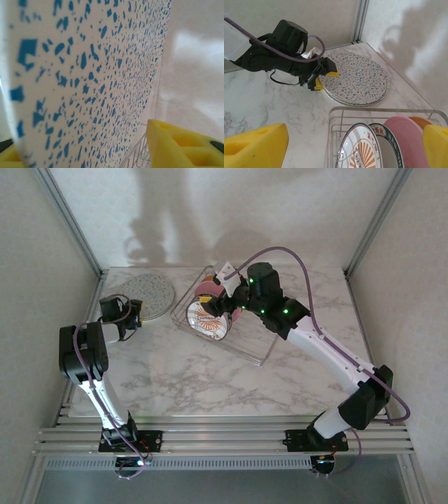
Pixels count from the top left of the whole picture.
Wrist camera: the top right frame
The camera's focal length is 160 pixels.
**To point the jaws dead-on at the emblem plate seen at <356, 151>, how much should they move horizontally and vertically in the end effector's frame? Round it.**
That's 0 inches right and 9 inches down.

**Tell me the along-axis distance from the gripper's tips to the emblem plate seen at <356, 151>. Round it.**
About 7 inches along the axis.

